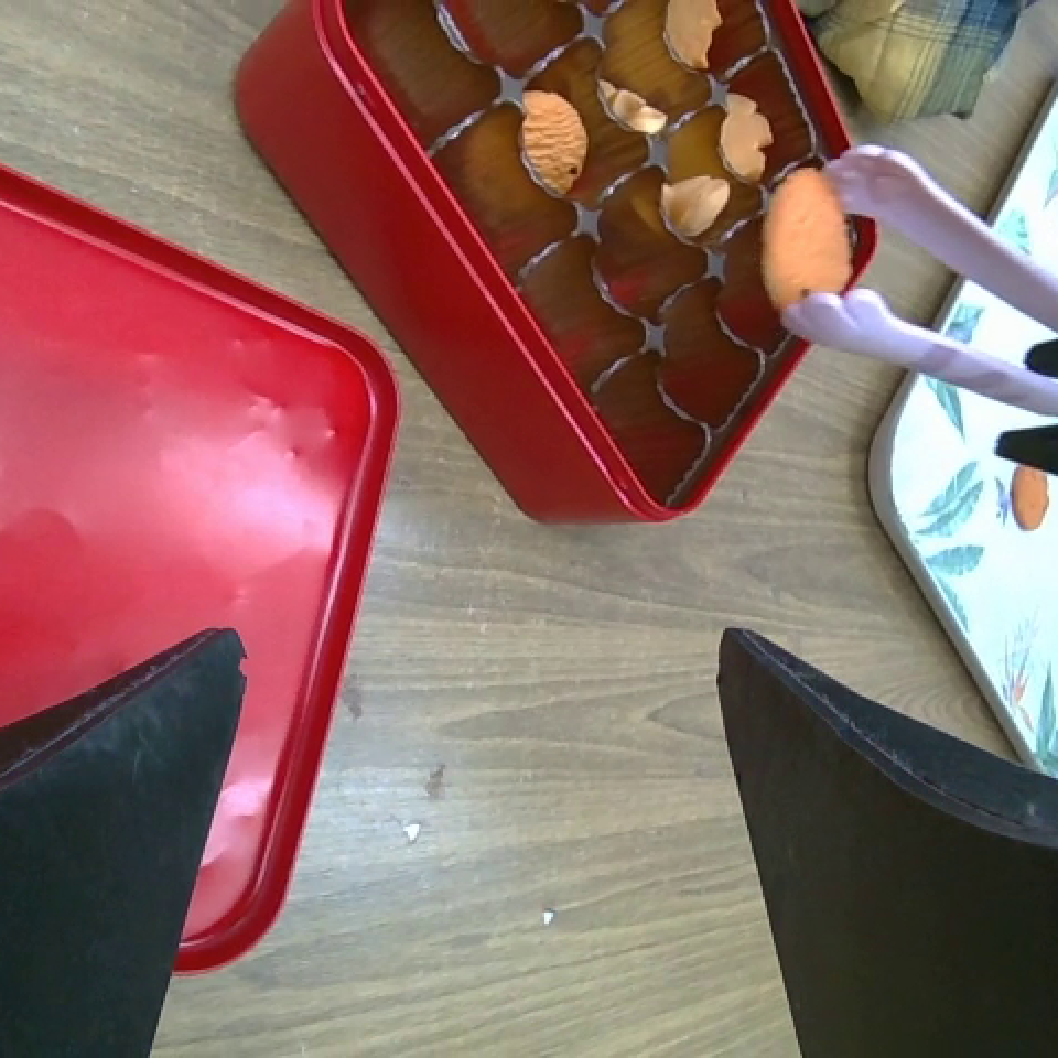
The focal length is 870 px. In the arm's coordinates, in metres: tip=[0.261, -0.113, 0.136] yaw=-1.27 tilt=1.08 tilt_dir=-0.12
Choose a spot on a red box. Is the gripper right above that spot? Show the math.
Red box: pixel (320, 111)
Spot straight below the gripper: (231, 627)
Offset right in the image ≈ 0.006 m
Offset up in the image ≈ 0.133 m
Image right, in the arm's axes = (cos(yaw), sin(yaw)) = (cos(-1.27), sin(-1.27)) = (0.296, -0.955)
Image up, in the arm's axes = (-sin(yaw), cos(yaw)) = (0.955, 0.296)
Move = offset right × image right + offset up × image up = 0.006 × (0.296, -0.955) + 0.133 × (0.955, 0.296) = (0.129, 0.034) m
New position = tip + move = (0.261, -0.113) + (0.129, 0.034) = (0.390, -0.079) m
Length of the move = √(0.129² + 0.034²) = 0.133 m
Lined up (within 0.02 m)? 0.133 ≥ 0.02, so no
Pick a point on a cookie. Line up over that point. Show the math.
Cookie: pixel (805, 258)
Spot straight below the gripper: (231, 627)
Offset right in the image ≈ 0.114 m
Offset up in the image ≈ 0.099 m
Image right, in the arm's axes = (cos(yaw), sin(yaw)) = (cos(-1.27), sin(-1.27)) = (0.296, -0.955)
Image up, in the arm's axes = (-sin(yaw), cos(yaw)) = (0.955, 0.296)
Move = offset right × image right + offset up × image up = 0.114 × (0.296, -0.955) + 0.099 × (0.955, 0.296) = (0.128, -0.080) m
New position = tip + move = (0.261, -0.113) + (0.128, -0.080) = (0.389, -0.193) m
Length of the move = √(0.128² + (-0.080)²) = 0.151 m
Lined up to begin with (within 0.02 m)? 0.151 ≥ 0.02, so no
